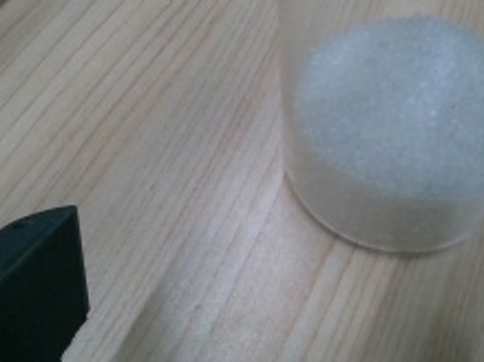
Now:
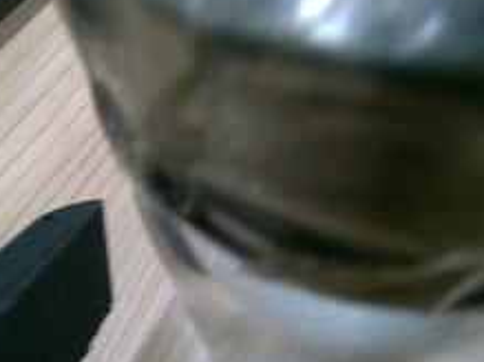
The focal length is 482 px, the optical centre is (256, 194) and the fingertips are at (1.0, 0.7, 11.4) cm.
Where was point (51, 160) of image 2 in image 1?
[131, 28]
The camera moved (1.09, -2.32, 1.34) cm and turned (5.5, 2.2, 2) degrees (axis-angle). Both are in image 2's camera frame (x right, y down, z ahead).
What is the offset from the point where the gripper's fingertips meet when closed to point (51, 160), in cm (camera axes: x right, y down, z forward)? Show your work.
Same point in image 1: (131, 28)
Lens distortion: small
Corrected for the turn = (131, 28) rotated by (-5.5, -2.2, -2) degrees = (110, 81)
Disparity in y = 81 - 160 = -79 px
Pixels from centre = 81 - 194 = -113 px
Depth = (focal length * move down - pixels from centre * move ahead) / disparity = (482 * (-2.32) - (-113) * 1.34) / (-79) = (-1118.24 - (-151.42)) / (-79) = -966.82 / (-79) = 12.2 cm
Right of the camera = (x - centre x) * depth / focal length = (51 - 256) * 12.2 / 482 = -5.2 cm
Down from the camera = (y - centre y) * depth / focal length = (160 - 194) * 12.2 / 482 = -0.9 cm
Offset = (right, down, depth) - fingertips = (-5.2, -0.9, 12.2) - (1.0, 0.7, 11.4) = (-6.2, -1.6, 0.8) cm
Between the fingers? no
